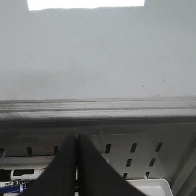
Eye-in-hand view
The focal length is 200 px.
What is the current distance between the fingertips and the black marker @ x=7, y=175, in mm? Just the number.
222
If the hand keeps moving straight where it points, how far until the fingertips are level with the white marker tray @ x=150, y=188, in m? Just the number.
0.192
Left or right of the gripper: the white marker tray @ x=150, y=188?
right
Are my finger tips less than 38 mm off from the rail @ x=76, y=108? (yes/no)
no
